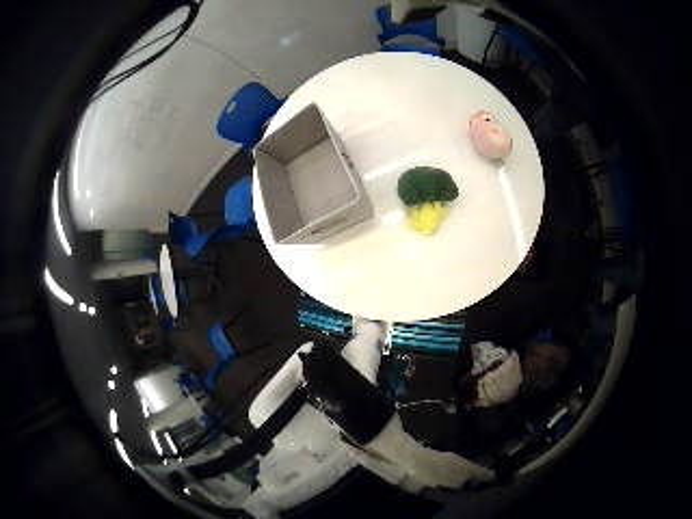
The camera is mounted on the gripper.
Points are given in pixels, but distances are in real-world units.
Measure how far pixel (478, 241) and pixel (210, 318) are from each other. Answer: 347.9 centimetres
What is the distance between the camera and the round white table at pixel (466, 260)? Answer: 35.4 centimetres
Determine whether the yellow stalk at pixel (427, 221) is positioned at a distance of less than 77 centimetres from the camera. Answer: Yes
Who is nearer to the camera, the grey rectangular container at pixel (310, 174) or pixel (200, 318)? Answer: The grey rectangular container at pixel (310, 174)
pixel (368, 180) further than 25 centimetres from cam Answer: Yes
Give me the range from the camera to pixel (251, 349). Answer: 146.0 centimetres
